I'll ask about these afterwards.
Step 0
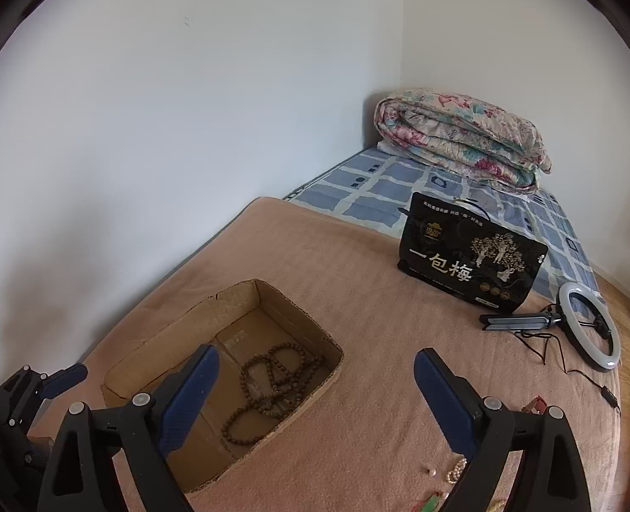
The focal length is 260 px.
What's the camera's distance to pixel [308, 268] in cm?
44.0cm
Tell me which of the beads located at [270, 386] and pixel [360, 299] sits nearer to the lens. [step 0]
the beads located at [270, 386]
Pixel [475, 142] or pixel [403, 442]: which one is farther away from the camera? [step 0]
pixel [475, 142]
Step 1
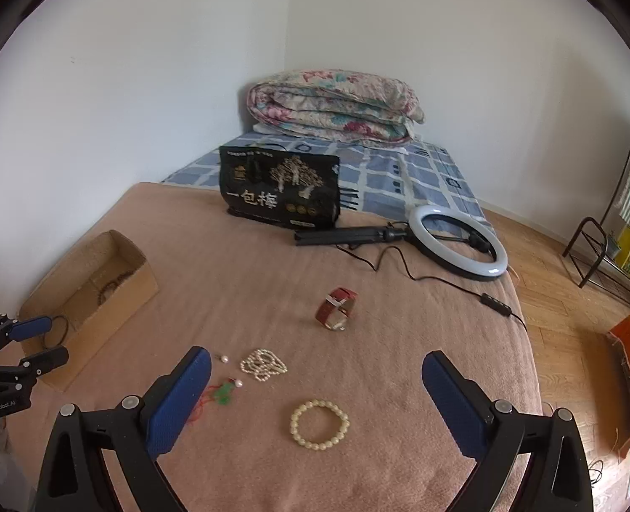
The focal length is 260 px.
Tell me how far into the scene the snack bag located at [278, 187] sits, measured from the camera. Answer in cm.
45.4cm
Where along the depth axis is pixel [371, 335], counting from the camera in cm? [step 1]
32.8cm
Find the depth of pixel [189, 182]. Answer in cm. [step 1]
67.2cm
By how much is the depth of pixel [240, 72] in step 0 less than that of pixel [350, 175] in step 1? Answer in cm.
37.0cm
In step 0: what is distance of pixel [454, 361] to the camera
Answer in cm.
30.3cm
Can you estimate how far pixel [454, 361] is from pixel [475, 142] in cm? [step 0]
85.5cm
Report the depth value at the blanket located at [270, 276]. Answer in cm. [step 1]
39.7cm
